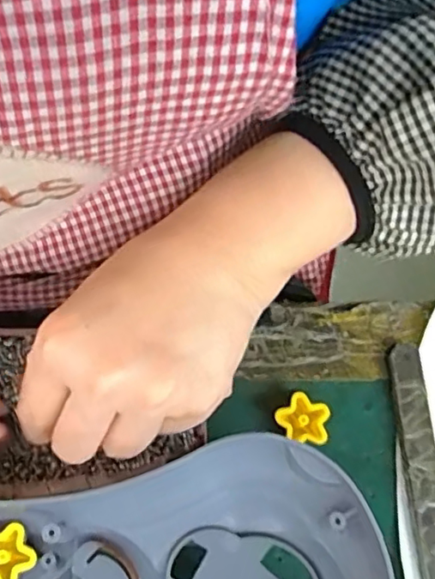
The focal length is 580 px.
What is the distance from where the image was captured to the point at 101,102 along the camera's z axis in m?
0.157

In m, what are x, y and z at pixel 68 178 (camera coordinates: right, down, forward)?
(-0.052, -0.038, 0.198)

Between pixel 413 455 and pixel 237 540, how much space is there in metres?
0.109

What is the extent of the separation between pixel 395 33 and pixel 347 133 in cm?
3.6

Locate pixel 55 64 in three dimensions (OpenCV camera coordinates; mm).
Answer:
(-41, -56, 146)

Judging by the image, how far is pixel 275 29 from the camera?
156 mm

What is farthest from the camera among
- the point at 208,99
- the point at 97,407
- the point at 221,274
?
the point at 221,274

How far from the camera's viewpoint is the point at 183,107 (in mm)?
170

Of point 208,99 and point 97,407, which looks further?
point 97,407

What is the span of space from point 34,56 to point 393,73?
0.128 m

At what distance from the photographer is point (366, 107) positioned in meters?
0.216

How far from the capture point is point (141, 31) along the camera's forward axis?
145 mm

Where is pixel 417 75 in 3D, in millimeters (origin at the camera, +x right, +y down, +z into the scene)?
(68, -73, 208)

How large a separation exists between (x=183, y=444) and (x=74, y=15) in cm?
20.5

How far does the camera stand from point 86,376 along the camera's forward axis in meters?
0.197

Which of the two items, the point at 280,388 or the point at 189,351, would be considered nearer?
the point at 189,351

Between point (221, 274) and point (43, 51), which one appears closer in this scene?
point (43, 51)

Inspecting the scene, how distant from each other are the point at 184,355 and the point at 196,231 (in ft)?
0.160

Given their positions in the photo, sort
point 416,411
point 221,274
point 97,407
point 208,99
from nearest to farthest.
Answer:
point 208,99, point 97,407, point 221,274, point 416,411

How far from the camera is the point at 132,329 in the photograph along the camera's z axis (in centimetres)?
20.1

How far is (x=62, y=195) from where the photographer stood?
8.54 inches

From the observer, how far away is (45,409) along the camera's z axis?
0.216 metres

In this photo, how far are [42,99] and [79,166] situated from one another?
3.8 centimetres
